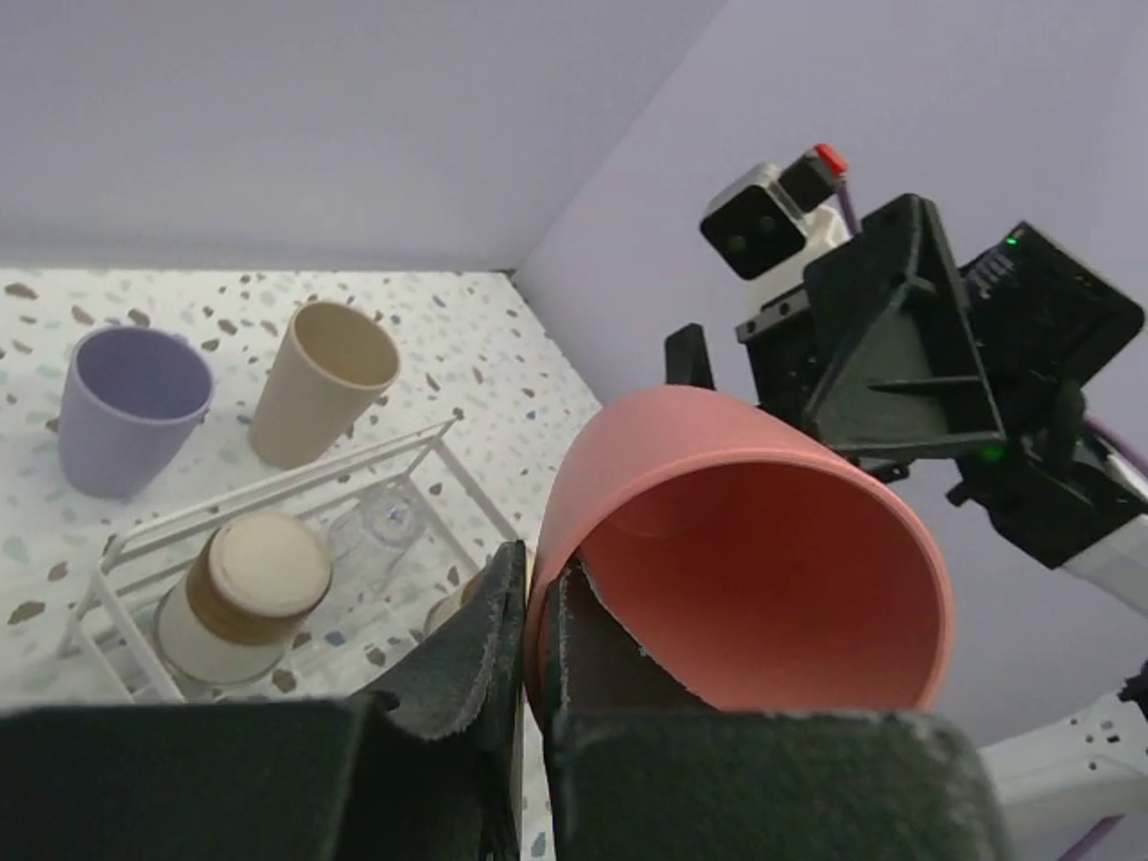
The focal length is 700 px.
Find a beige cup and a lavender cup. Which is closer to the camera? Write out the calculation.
Beige cup: at (329, 345), depth ≈ 55.7 cm
Lavender cup: at (137, 390), depth ≈ 46.4 cm
Compare the depths: 46.4 < 55.7
Closer to the camera: lavender cup
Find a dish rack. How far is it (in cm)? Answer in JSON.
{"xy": [356, 632], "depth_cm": 52.8}
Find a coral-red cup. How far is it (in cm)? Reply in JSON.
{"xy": [779, 582], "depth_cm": 17.6}
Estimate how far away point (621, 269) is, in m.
0.973
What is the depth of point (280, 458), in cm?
56.4
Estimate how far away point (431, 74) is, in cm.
64.9
